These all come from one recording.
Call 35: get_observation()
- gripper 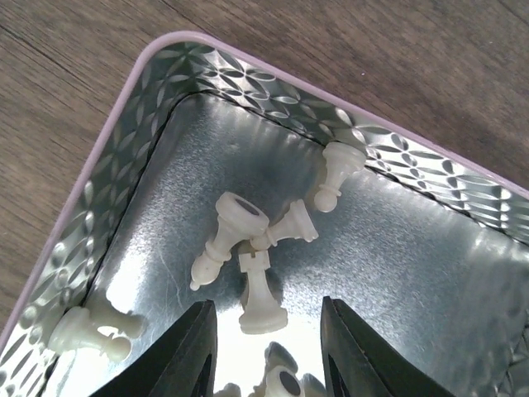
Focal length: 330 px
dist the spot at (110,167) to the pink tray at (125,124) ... 1.3 cm
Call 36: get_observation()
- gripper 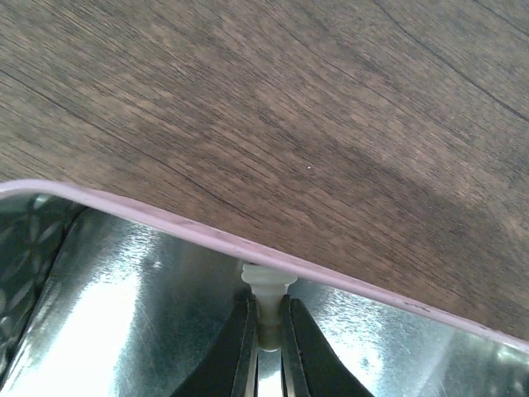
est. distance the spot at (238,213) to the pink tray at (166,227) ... 2.3 cm
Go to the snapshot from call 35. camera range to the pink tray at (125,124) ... 8.7 cm
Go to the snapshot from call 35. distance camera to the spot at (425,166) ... 10.1 cm
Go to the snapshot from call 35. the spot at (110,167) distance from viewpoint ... 9.1 cm
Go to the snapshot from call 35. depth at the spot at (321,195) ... 11.8 cm
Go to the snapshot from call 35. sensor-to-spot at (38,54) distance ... 12.1 cm
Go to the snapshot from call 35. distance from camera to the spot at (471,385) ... 13.6 cm
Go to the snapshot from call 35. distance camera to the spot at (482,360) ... 13.6 cm
